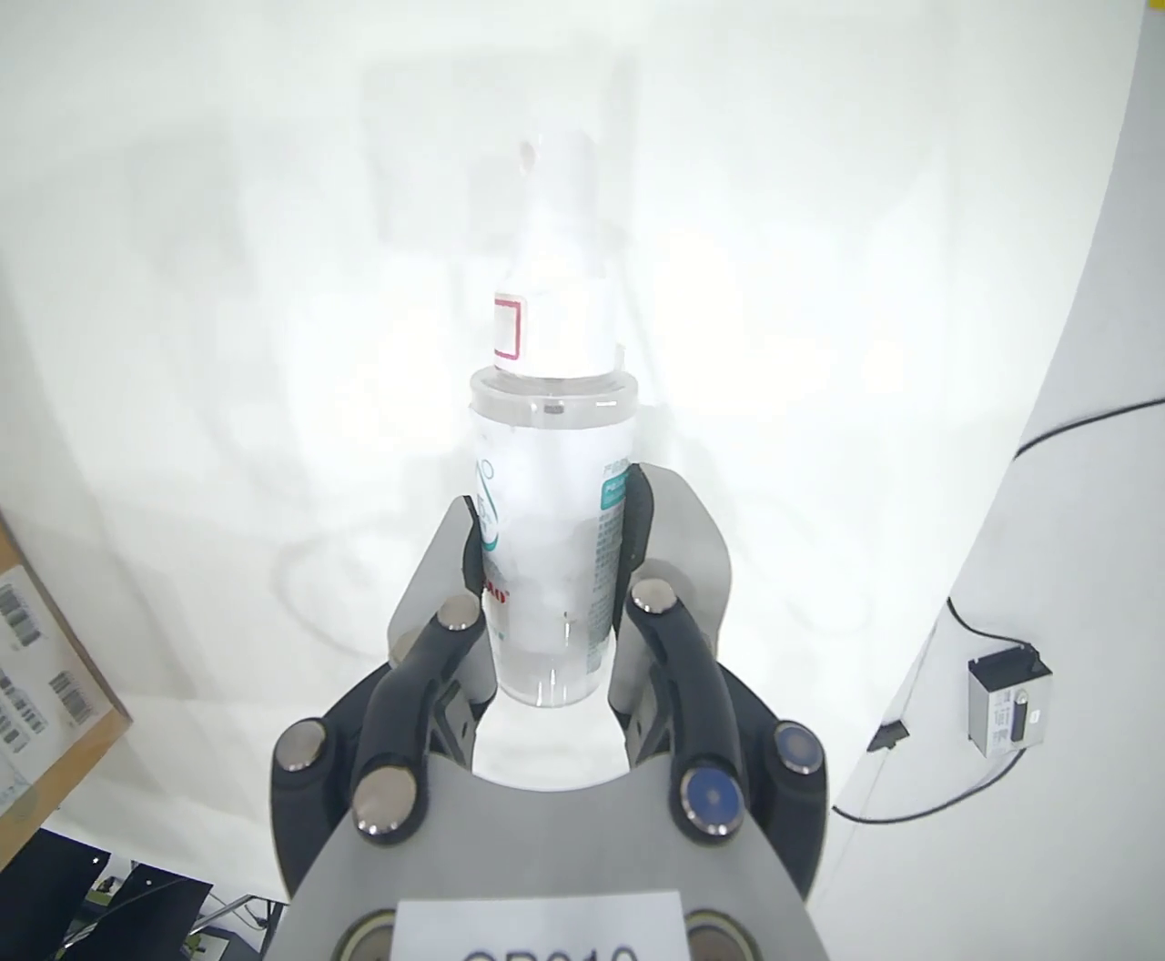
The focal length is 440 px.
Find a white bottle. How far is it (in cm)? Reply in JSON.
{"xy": [556, 401], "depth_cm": 8.7}
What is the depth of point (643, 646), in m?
0.079
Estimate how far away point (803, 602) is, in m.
0.151
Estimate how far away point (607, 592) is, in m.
0.115
